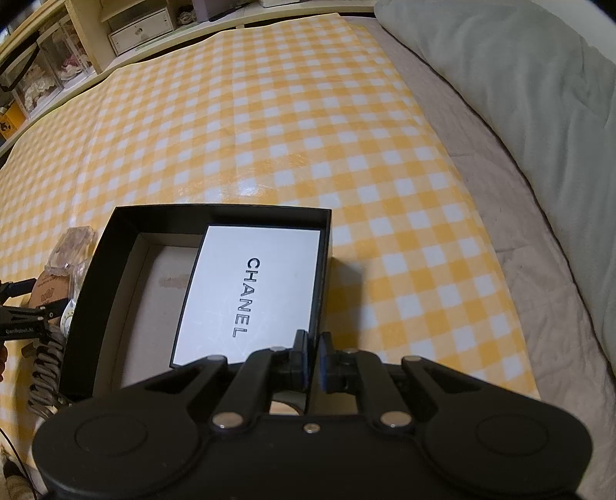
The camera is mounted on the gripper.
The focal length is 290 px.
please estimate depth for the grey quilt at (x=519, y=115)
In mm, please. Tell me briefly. Estimated at 239 millimetres.
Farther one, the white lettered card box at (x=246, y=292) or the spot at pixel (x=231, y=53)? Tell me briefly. Probably the spot at pixel (x=231, y=53).
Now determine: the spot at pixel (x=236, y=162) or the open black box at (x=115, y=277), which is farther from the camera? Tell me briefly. The spot at pixel (x=236, y=162), it's more distant.
